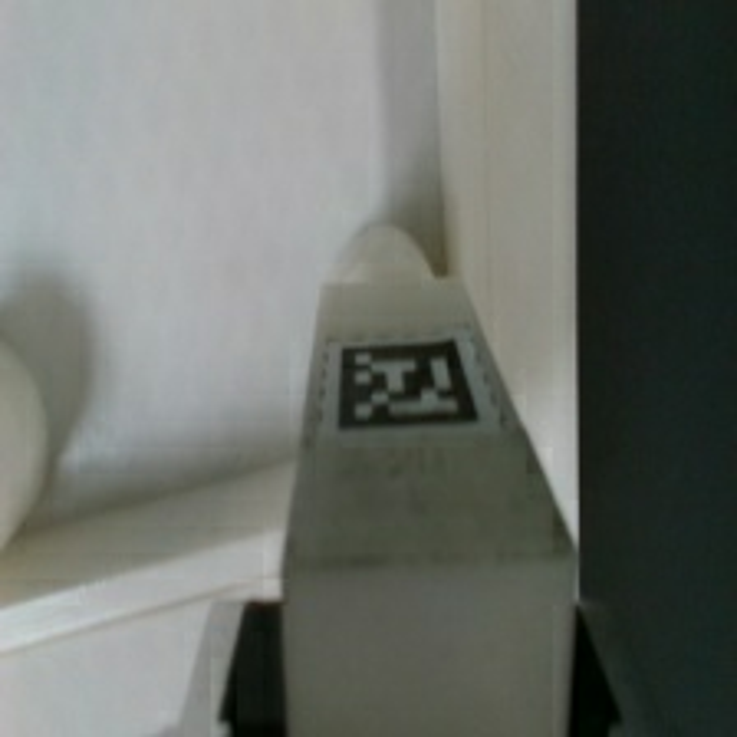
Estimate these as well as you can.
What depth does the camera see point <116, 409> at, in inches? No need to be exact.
approximately 6 in
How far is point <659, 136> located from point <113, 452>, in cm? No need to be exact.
approximately 16 cm
